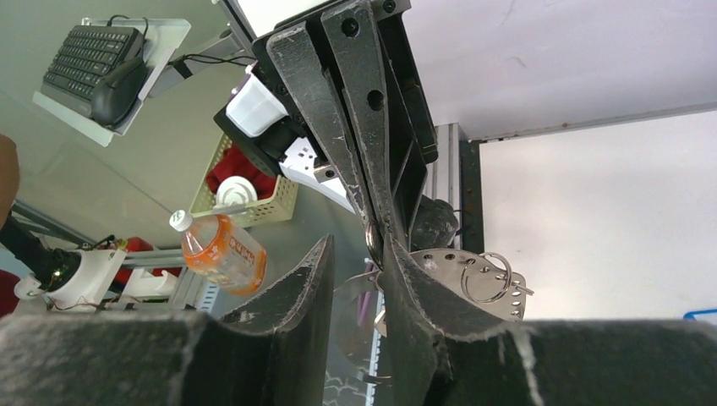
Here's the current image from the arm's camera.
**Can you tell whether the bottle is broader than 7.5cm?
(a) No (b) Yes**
b

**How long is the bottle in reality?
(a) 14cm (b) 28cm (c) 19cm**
c

